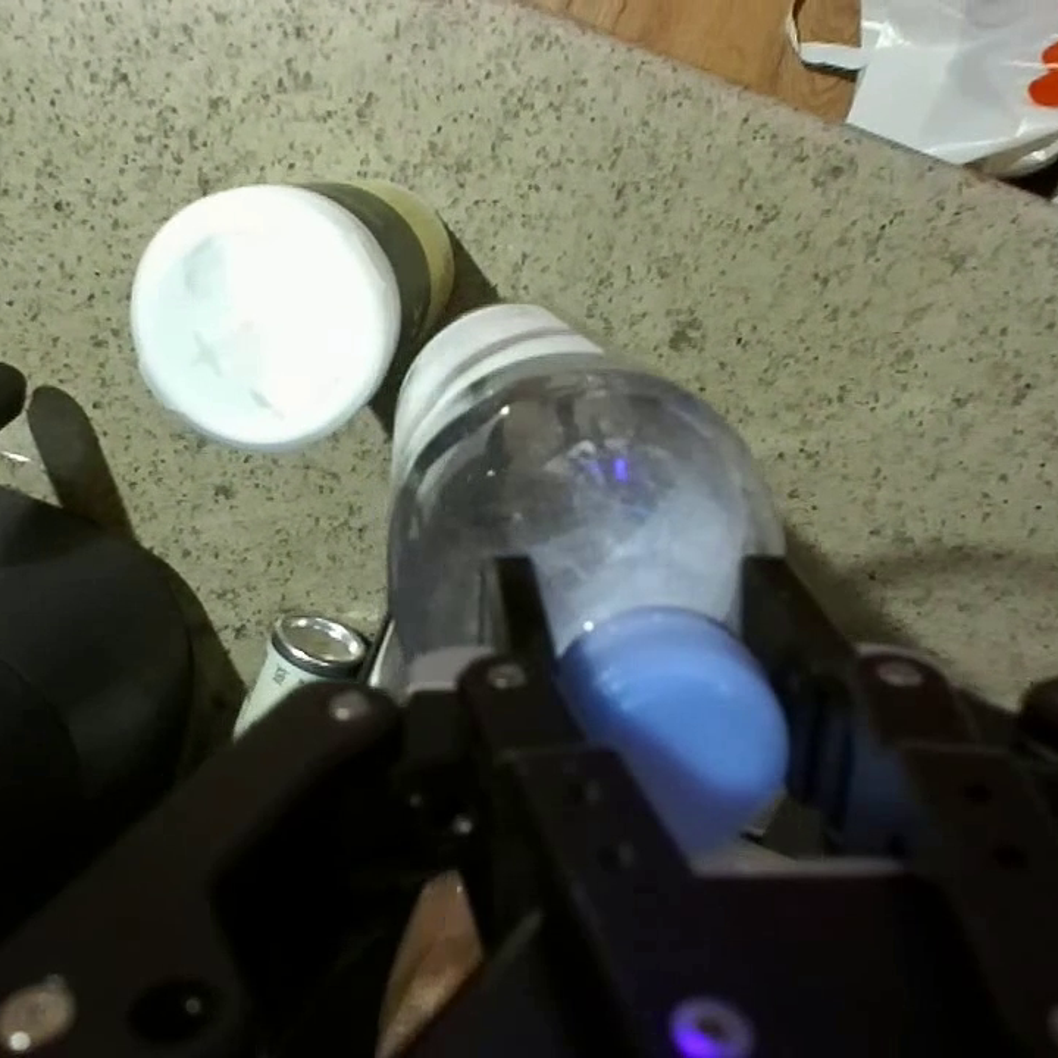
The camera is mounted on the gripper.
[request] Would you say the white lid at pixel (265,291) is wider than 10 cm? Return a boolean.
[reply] False
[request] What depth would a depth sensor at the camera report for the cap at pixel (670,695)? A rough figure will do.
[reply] 14 cm.
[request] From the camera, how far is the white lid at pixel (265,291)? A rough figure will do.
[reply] 34 cm.
